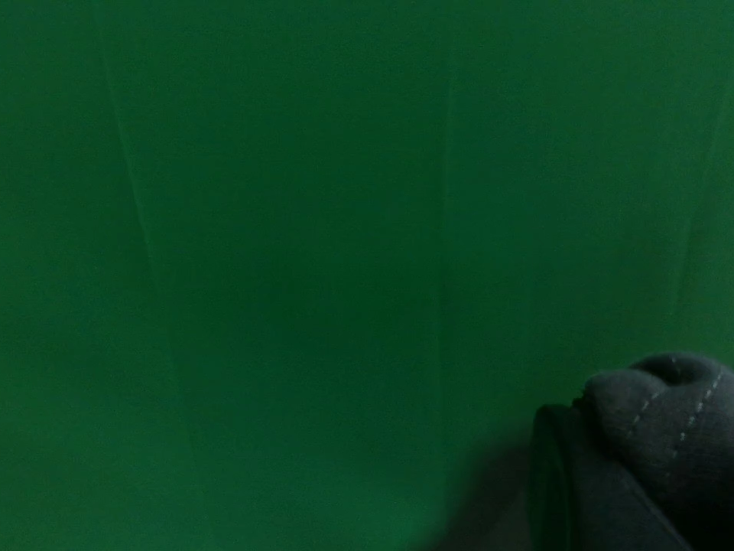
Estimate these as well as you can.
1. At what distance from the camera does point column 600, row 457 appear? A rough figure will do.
Approximately 99 mm.
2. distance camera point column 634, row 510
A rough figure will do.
Approximately 89 mm.
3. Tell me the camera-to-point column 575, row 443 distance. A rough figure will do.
Approximately 103 mm.
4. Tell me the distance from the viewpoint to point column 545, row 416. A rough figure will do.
Approximately 113 mm.
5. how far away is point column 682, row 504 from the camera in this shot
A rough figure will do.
Approximately 92 mm.
